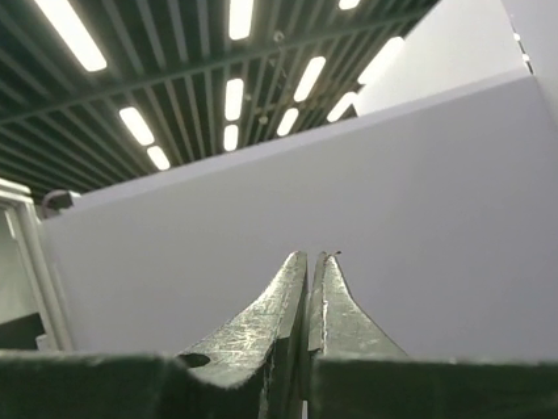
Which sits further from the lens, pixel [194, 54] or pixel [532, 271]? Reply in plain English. Of pixel [532, 271] and pixel [194, 54], the one with the larger depth is pixel [194, 54].
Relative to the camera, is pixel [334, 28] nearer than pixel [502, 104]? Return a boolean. False
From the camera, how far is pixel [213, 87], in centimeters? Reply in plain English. In camera coordinates, pixel [213, 87] has a depth of 464 centimetres.
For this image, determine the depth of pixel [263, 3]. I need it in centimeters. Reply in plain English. Relative to the camera, pixel [263, 3] sits at a depth of 345 centimetres.
